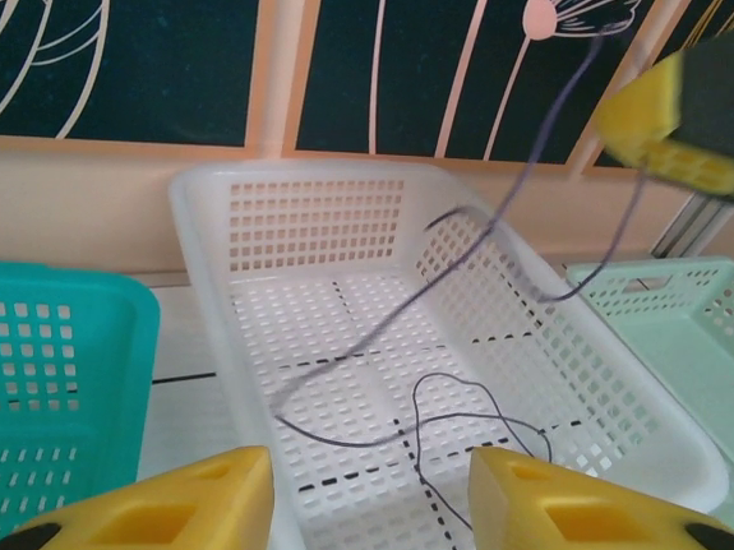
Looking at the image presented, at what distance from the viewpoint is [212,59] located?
36.0 cm

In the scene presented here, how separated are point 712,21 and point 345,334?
1.540 feet

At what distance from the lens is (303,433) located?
34.9 cm

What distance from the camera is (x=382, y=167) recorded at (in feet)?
1.504

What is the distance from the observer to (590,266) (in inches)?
18.53

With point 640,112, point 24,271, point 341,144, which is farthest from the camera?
point 341,144

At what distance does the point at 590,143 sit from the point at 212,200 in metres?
0.406

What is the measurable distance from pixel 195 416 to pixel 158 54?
9.84 inches

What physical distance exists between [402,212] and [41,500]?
1.171 ft

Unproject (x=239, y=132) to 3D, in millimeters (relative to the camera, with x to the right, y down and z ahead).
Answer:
(-102, -113, 402)

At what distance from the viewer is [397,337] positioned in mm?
443

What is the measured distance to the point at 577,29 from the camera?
17.66 inches

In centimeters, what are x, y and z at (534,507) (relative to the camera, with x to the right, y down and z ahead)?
(2.3, 3.2, 6.8)

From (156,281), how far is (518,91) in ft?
1.217

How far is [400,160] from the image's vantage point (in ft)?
1.561

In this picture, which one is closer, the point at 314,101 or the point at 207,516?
the point at 207,516

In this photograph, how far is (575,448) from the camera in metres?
0.376

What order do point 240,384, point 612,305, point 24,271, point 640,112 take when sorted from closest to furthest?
point 640,112 < point 240,384 < point 24,271 < point 612,305

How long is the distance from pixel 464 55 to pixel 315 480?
0.353 metres

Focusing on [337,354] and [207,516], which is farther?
[337,354]

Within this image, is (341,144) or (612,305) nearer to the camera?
(341,144)

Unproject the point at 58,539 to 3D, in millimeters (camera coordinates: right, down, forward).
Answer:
(-38, 33, 61)

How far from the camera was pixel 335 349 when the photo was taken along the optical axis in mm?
416
